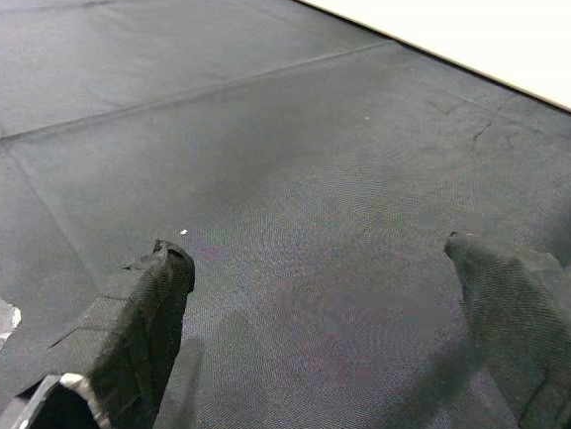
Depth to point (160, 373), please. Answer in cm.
~8.1cm
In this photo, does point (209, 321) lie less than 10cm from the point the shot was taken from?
no
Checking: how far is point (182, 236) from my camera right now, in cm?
~16.6cm
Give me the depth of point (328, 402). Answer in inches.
~4.7in
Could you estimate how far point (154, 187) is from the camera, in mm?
~187mm
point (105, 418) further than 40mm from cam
yes
